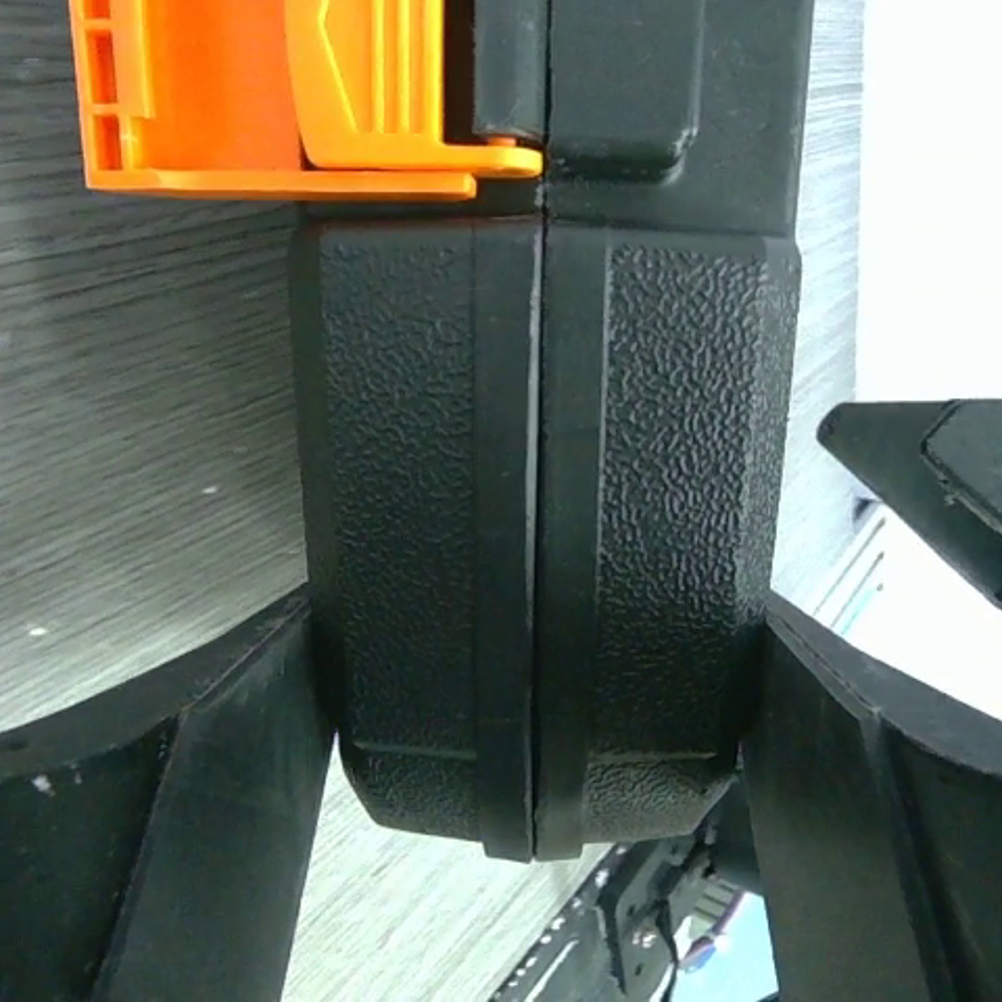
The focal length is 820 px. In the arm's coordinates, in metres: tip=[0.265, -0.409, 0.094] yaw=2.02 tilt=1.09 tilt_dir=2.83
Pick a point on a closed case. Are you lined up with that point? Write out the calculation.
Closed case: pixel (543, 460)
Going straight down, the gripper lands at: (266, 535)
Error right in the image ≈ -0.029 m, after correcting for the viewing angle (in raw pixels, the point is right of the landing spot)
Error up in the image ≈ 0.030 m
Image right, in the arm's axes = (cos(yaw), sin(yaw)) = (cos(2.02), sin(2.02)) = (-0.434, 0.901)
Image up, in the arm's axes = (-sin(yaw), cos(yaw)) = (-0.901, -0.434)
Move = error right × image right + error up × image up = -0.029 × (-0.434, 0.901) + 0.030 × (-0.901, -0.434) = (-0.014, -0.039) m
Goal = tip + move = (0.265, -0.409) + (-0.014, -0.039) = (0.251, -0.448) m
Distance to move = √((-0.014)² + (-0.039)²) = 0.041 m
Lined up (within 0.02 m)? 0.041 ≥ 0.02, so no
